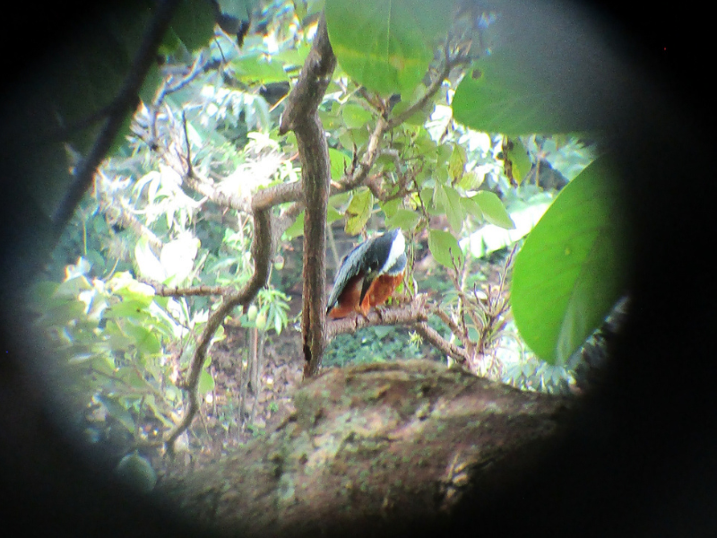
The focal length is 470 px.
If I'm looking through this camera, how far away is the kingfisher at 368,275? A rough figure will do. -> 52 inches
